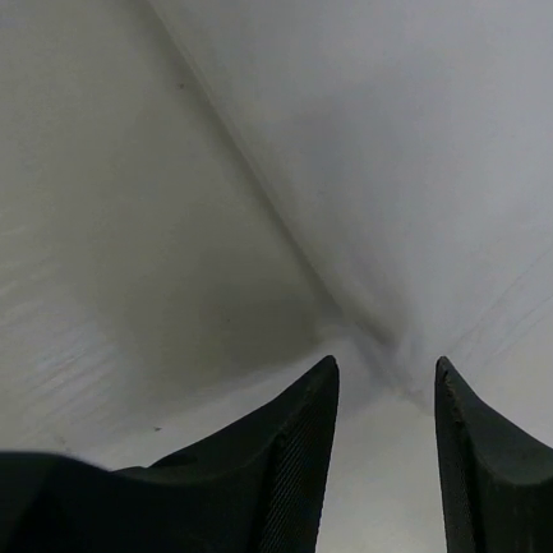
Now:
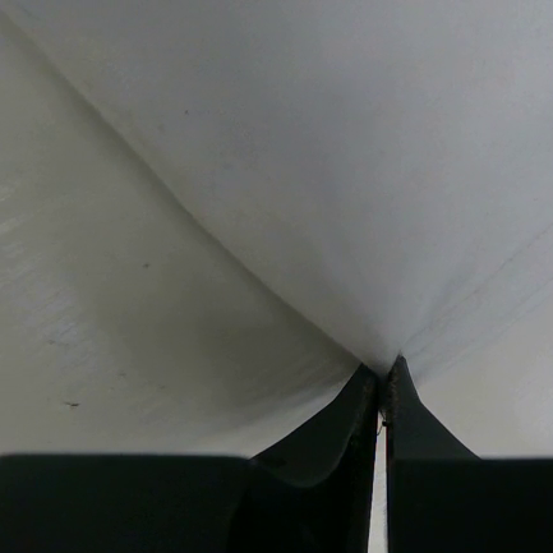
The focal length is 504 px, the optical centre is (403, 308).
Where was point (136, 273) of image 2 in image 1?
[215, 327]
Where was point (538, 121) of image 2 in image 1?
[509, 221]
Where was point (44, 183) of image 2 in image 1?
[168, 261]
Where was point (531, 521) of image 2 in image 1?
on the gripper
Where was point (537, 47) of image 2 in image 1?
[506, 170]
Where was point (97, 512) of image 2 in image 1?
on the gripper
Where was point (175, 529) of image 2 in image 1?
on the gripper
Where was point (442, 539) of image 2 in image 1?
on the gripper
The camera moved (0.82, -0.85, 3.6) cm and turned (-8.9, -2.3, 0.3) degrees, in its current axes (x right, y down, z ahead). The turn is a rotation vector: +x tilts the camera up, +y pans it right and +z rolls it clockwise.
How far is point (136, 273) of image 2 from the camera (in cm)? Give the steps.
Same point in image 1: (215, 327)
Lens distortion: small
Corrected for the turn = (215, 327) rotated by (8.9, 2.3, -0.3) degrees = (237, 250)
Parallax in x = 237 - 136 = 101 px
Pixels from centre = 237 - 403 = -166 px
Depth = (focal length * move right - pixels from centre * move ahead) / parallax = (504 * 0.82 - (-166) * 3.6) / 101 = (413.28 - (-597.6)) / 101 = 1010.88 / 101 = 10.0 cm
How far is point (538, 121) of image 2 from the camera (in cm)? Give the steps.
Same point in image 1: (509, 221)
Lens distortion: small
Corrected for the turn = (509, 221) rotated by (8.9, 2.3, -0.3) degrees = (534, 136)
Parallax in y = 136 - 121 = 15 px
Pixels from centre = 136 - 308 = -172 px
Depth = (focal length * move down - pixels from centre * move ahead) / parallax = (504 * (-0.85) - (-172) * 3.6) / 15 = (-428.4 - (-619.2)) / 15 = 190.8 / 15 = 12.7 cm
